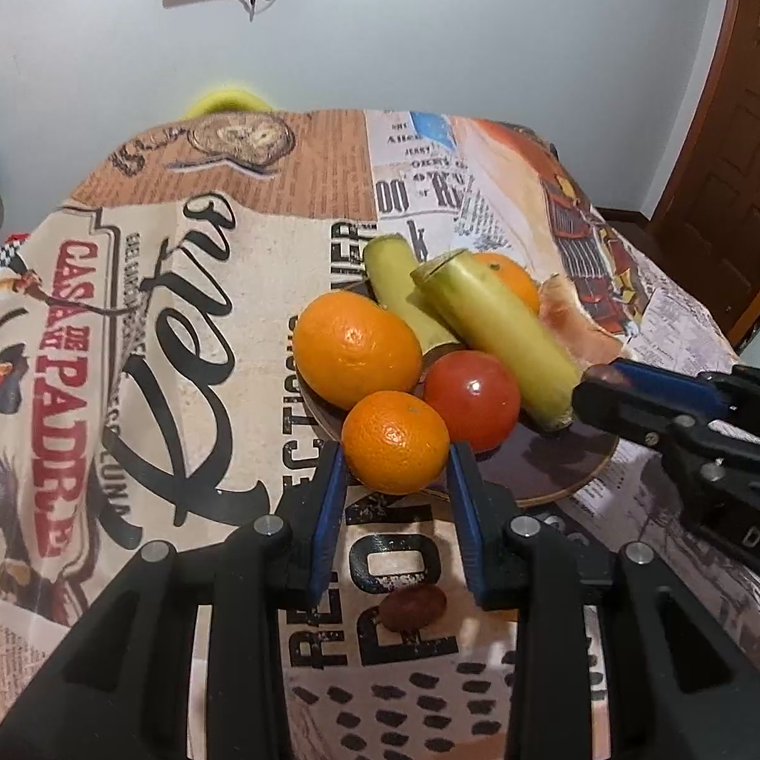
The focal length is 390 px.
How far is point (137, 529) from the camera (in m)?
0.132
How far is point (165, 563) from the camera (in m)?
0.060
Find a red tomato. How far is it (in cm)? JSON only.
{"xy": [472, 399], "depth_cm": 16.2}
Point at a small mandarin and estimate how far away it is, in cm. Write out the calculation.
Location: (396, 443)
Opposite edges: (356, 404), (432, 481)
Span in the image = sqrt((432 - 356)^2 + (481 - 404)^2) = 108 px
Physical span ≈ 3.5 cm
Depth = focal length * physical span / span in the image = 390 * 3.5 / 108 = 12.6 cm
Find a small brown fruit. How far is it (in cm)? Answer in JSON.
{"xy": [415, 606], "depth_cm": 12.5}
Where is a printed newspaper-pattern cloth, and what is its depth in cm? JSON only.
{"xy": [179, 339], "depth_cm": 20.3}
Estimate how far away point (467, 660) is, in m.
0.121
